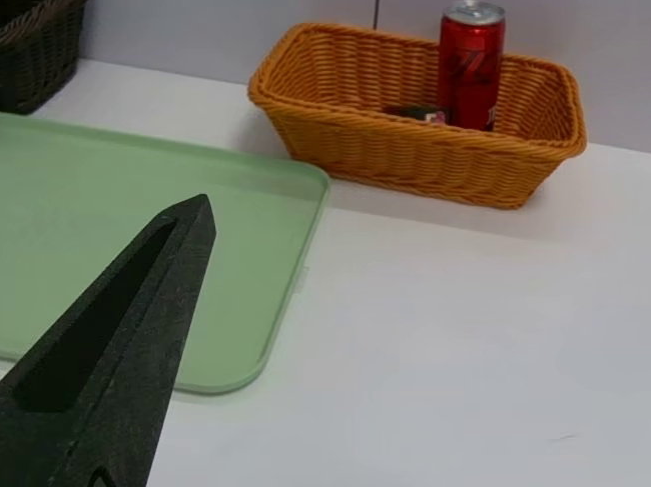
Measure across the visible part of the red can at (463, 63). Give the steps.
Real span ≈ 5.3 cm
Edges: (439, 61), (500, 67)
Span in the image = √((500 − 439)² + (67 − 61)²) = 61 px
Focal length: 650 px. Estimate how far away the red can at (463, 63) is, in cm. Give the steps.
Distance = focal length × real span / span in the image = 650 × 5.3 / 61 = 56.5 cm
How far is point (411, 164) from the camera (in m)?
0.576
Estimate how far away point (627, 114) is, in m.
0.712
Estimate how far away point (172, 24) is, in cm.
71.0
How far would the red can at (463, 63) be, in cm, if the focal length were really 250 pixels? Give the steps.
Distance = focal length × real span / span in the image = 250 × 5.3 / 61 = 21.7 cm
